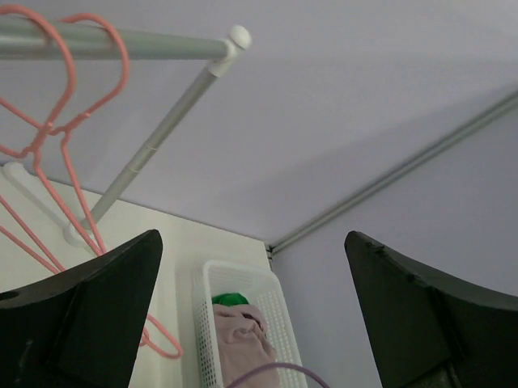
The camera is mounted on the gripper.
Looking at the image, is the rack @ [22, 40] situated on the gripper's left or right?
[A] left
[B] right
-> A
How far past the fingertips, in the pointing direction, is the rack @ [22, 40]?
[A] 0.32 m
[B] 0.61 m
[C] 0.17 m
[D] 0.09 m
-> D
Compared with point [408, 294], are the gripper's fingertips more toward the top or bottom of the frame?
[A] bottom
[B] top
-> B
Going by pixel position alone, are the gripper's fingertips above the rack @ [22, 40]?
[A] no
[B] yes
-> A
